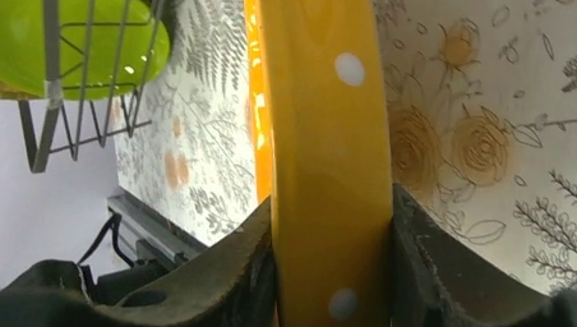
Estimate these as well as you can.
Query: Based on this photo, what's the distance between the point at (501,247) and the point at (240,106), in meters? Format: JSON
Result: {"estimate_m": 0.228}
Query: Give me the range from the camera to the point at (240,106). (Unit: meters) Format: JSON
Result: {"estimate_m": 0.383}
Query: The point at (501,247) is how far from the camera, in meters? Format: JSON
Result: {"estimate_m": 0.195}
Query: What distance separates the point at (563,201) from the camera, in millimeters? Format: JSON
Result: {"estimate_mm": 169}
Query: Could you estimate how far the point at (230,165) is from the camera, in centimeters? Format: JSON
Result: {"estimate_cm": 41.5}
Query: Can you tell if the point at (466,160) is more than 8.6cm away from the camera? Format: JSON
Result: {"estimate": true}
